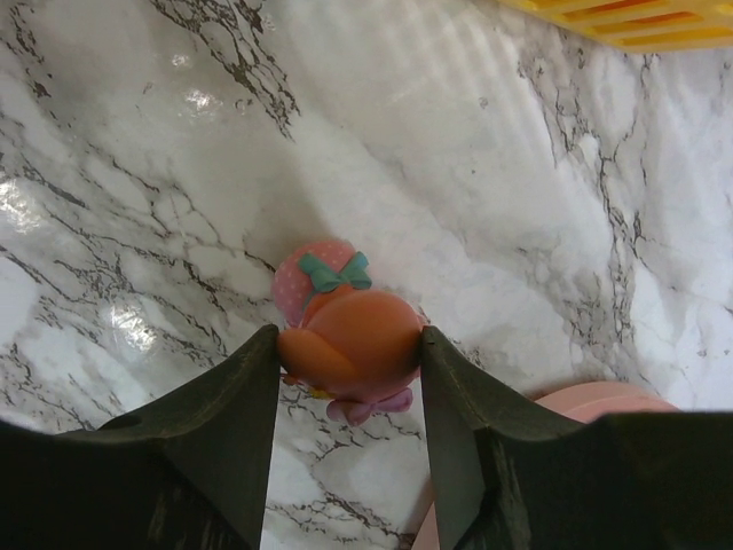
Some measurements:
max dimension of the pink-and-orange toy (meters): 0.067
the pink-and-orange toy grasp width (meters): 0.040
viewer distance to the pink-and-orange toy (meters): 0.130
